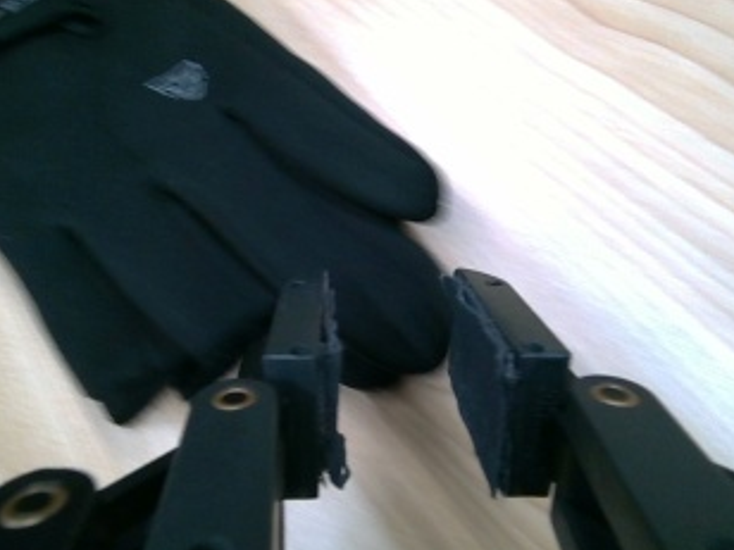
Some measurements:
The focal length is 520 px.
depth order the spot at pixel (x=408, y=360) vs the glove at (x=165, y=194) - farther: The glove at (x=165, y=194).
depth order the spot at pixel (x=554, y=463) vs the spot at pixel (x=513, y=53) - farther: The spot at pixel (x=513, y=53).
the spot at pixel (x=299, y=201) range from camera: 154 mm.
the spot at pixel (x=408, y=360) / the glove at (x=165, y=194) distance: 96 mm.
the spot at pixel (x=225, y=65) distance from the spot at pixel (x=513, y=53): 96 mm.
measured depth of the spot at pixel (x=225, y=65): 177 mm.
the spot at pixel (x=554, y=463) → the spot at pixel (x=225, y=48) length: 167 mm.
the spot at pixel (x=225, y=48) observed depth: 179 mm.
